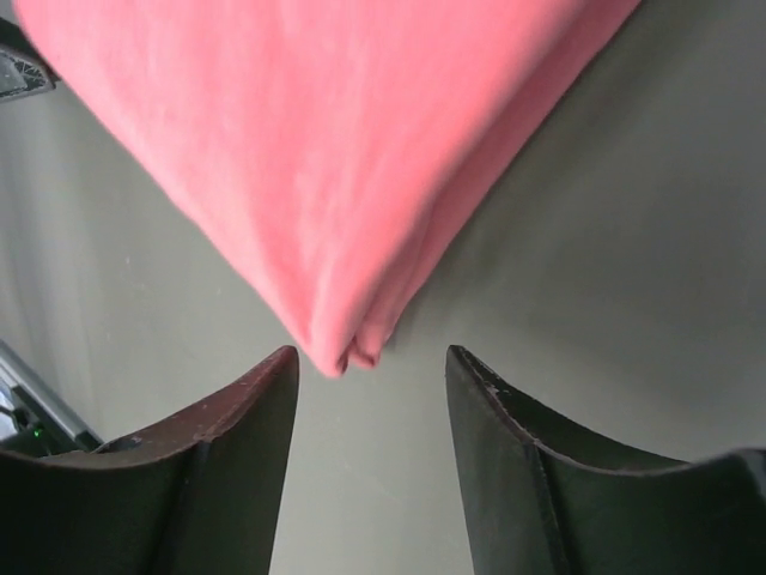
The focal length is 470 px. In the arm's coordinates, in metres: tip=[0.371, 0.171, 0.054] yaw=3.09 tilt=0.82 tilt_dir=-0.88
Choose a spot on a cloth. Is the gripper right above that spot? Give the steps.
Cloth: at (330, 138)
Spot straight below the gripper: (439, 318)
Gap right in the image ≈ -0.033 m
Gap up in the image ≈ 0.067 m
Image right, in the arm's axes = (cos(yaw), sin(yaw)) = (cos(3.09), sin(3.09)) = (-0.999, 0.052)
Image up, in the arm's axes = (-sin(yaw), cos(yaw)) = (-0.052, -0.999)
Move = gap right × image right + gap up × image up = -0.033 × (-0.999, 0.052) + 0.067 × (-0.052, -0.999) = (0.029, -0.069) m
Target = tip + move = (0.371, 0.171) + (0.029, -0.069) = (0.400, 0.102) m
Length of the move = √(0.029² + (-0.069)²) = 0.075 m
Lined up (within 0.02 m)? 0.075 ≥ 0.02, so no
